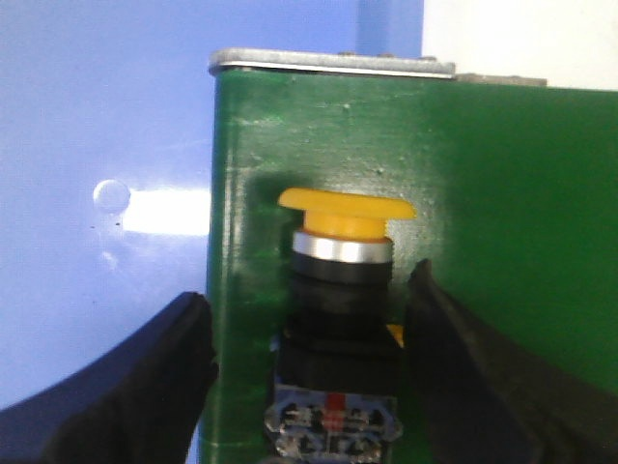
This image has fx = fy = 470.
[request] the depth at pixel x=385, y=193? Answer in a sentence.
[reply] That's 150 mm.
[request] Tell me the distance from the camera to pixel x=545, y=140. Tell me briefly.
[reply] About 152 mm.
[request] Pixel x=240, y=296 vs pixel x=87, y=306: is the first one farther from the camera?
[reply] No
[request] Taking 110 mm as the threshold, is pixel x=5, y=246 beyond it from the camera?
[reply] Yes
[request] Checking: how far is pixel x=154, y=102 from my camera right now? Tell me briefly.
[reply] Somewhere near 215 mm.
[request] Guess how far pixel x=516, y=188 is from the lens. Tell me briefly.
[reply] About 152 mm.
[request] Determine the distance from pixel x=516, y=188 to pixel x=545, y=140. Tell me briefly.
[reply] Close to 18 mm.
